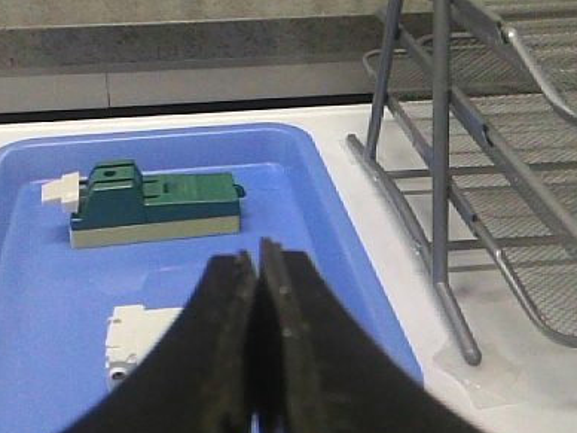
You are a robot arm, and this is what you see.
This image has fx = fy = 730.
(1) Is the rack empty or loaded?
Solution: The part of the rack in view is empty.
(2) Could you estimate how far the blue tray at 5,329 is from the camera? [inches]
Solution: 17.5
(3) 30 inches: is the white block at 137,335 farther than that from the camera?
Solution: No.
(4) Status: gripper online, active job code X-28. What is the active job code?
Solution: The active job code is X-28.
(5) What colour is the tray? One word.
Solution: Blue
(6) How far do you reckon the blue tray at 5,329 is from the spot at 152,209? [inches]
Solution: 4.9
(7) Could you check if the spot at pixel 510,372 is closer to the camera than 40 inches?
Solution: Yes.
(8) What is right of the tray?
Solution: A metal wire rack is to the right of the tray.
